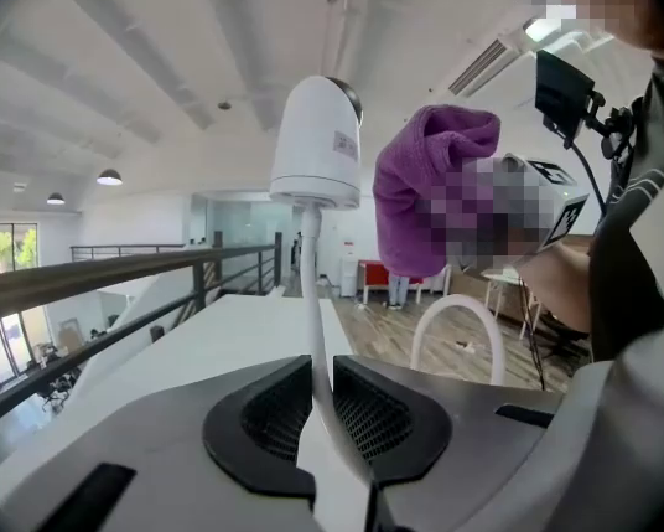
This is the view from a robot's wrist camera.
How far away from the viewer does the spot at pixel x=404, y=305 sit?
about 366.9 cm
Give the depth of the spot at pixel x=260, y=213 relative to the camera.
about 558.2 cm
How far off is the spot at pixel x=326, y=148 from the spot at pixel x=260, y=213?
about 613.7 cm
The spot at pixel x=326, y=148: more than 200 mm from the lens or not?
no
